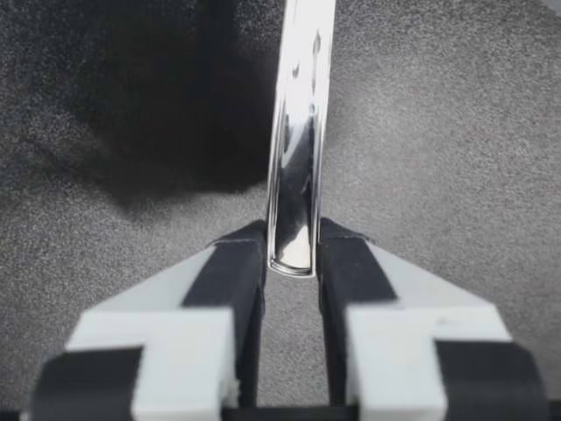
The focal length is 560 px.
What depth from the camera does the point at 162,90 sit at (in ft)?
0.528

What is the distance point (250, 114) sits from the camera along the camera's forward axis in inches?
6.64

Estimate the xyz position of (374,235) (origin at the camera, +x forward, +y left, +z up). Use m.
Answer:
(0.195, -0.027, -0.010)

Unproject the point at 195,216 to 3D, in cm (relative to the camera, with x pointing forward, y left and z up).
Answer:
(17.9, 3.3, -0.3)

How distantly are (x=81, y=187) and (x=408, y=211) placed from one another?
0.349 feet

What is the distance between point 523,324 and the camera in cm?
22.6

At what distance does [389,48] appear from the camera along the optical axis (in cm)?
16.9

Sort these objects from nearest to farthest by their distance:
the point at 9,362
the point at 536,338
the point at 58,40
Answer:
the point at 58,40, the point at 9,362, the point at 536,338

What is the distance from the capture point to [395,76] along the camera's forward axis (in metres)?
0.173

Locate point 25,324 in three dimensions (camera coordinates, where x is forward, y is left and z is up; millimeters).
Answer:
(183, 89, -38)

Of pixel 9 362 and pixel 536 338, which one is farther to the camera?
pixel 536 338

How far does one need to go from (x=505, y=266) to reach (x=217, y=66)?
5.11 inches

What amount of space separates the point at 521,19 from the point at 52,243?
161 mm

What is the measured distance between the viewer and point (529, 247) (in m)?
0.210

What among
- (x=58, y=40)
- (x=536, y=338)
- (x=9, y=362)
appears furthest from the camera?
(x=536, y=338)

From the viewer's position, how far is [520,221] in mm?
204

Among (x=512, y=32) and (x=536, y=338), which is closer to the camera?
(x=512, y=32)

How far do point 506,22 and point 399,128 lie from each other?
4.6cm

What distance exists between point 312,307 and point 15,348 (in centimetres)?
10.1

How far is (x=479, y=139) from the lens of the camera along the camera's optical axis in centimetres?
18.8

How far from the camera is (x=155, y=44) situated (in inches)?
6.12

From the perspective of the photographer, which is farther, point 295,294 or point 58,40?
point 295,294

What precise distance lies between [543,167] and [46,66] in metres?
0.163
